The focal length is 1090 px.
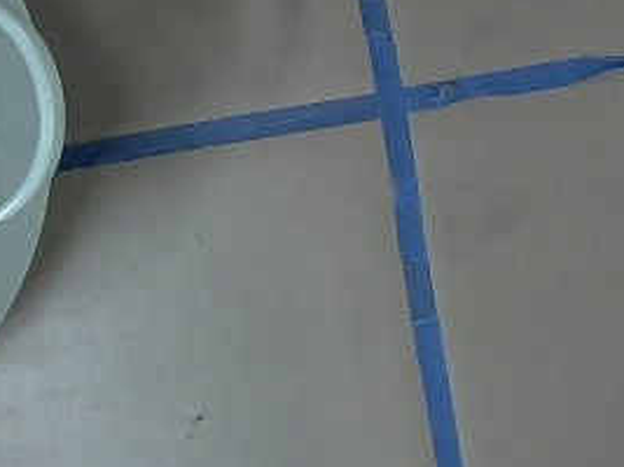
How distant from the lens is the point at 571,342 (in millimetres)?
411

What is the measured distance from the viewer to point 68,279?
1.384ft

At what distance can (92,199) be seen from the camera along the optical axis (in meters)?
0.41

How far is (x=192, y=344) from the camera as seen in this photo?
0.42 meters

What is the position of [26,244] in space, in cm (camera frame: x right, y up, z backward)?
(-9.7, -0.3, -37.6)

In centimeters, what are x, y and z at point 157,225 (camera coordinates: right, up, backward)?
(-5.8, 0.3, -41.5)

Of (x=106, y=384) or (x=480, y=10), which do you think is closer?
(x=480, y=10)

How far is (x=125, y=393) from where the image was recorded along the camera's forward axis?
1.407 ft

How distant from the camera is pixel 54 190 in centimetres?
41.6

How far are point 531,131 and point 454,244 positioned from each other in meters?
0.05

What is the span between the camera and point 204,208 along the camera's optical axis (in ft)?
1.35

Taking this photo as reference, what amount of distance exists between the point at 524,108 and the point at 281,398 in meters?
0.14

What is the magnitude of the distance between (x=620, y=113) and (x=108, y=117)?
19.0 cm

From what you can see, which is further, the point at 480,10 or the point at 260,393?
the point at 260,393

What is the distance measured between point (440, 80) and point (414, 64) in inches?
0.44

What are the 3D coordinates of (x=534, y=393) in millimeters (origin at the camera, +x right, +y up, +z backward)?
(83, -60, -416)

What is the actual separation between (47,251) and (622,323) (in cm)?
21.8

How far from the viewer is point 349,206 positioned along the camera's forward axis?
40.8 cm

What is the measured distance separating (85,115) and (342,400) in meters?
0.15

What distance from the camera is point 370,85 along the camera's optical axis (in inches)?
15.70
